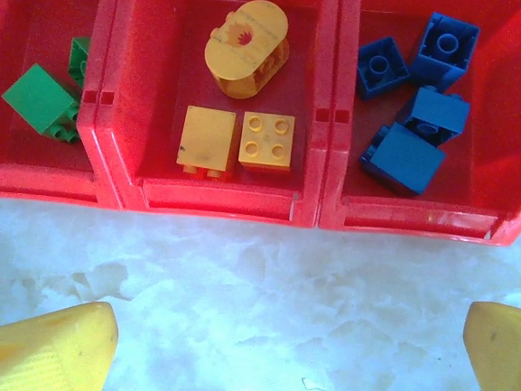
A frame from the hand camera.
- With columns numbered from the right edge, is the column shift that would bring the red tray @ column 500, row 171 to the centre positive or negative?
- positive
- If the box drawn around the green brick @ column 37, row 97 is expanded until it covers the studded yellow brick @ column 265, row 148 too, which vertical edge of the box stays where it was, the right or left one?
- left
- If a marble started at the red tray @ column 500, row 171 and rolled straight toward the right edge of the photo, would it cross the photo's centre line?
- no
- From the camera's viewpoint, on which side of the green brick @ column 37, row 97 is the studded yellow brick @ column 265, row 148 not located: left or right?
- left
